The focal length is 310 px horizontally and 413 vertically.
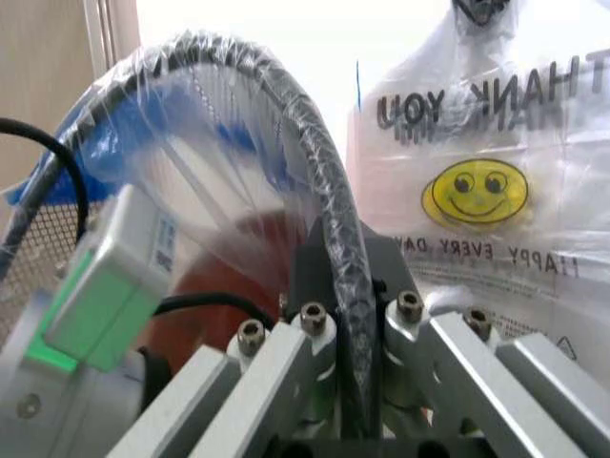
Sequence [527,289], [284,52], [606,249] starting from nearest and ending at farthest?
1. [606,249]
2. [527,289]
3. [284,52]

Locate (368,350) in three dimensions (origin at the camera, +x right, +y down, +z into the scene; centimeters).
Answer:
(2.1, 2.7, 9.4)

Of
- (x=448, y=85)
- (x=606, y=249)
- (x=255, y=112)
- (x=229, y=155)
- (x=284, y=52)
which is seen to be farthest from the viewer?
(x=284, y=52)

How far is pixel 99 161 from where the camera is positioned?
17.7cm

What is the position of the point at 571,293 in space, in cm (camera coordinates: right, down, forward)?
(26.9, 4.5, 30.3)

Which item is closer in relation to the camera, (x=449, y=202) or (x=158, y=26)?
(x=449, y=202)

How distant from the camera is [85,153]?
0.574ft

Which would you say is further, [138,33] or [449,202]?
[138,33]

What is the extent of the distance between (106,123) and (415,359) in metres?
0.178

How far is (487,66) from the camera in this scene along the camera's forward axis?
1.191 feet

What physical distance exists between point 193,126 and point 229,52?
0.139 ft

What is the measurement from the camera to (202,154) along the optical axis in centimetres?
17.1

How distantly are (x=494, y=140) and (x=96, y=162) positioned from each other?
399mm

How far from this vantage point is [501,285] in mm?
367

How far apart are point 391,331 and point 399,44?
0.394 m

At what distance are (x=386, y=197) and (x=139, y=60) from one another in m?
0.353

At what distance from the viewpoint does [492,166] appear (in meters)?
0.369

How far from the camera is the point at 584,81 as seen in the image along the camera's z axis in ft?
0.969

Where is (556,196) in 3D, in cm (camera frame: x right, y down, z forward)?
(26.7, -2.9, 32.0)

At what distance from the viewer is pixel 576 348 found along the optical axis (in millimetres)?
302

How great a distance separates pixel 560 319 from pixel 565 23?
224 mm

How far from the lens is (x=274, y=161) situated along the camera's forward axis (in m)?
0.154

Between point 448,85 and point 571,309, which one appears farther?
point 448,85
